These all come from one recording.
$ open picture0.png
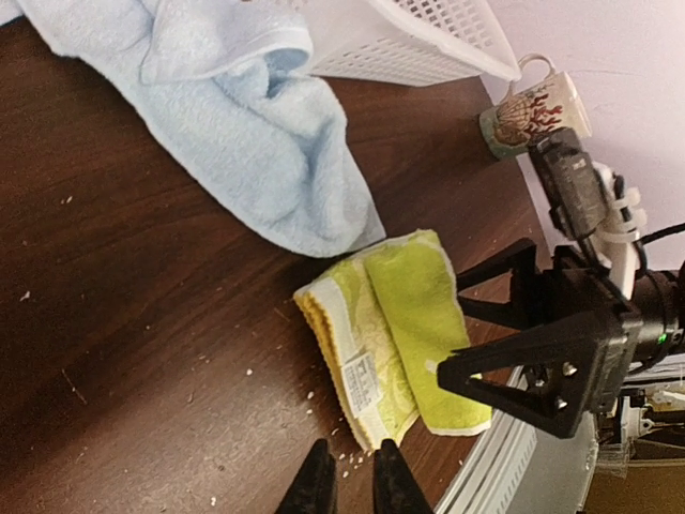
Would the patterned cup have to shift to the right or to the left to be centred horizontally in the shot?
Left
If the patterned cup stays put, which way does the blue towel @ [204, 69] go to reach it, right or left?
Right
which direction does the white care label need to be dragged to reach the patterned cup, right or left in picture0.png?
Right
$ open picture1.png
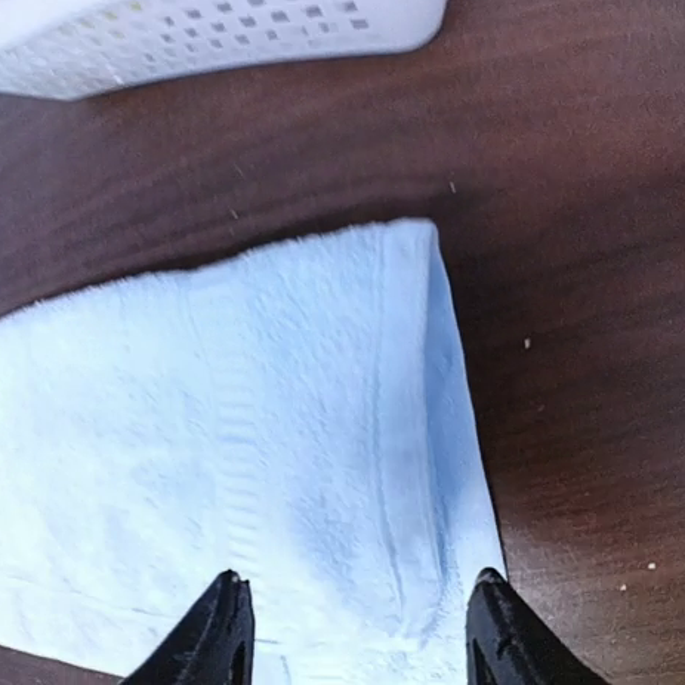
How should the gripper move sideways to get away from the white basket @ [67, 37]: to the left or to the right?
Right
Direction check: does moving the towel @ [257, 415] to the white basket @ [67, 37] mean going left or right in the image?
Left
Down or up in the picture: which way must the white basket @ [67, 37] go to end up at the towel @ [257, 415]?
Down
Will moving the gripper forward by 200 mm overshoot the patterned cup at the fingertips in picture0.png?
Nope
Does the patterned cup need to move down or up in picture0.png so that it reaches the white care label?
Down
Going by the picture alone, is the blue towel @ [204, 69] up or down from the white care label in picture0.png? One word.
Up
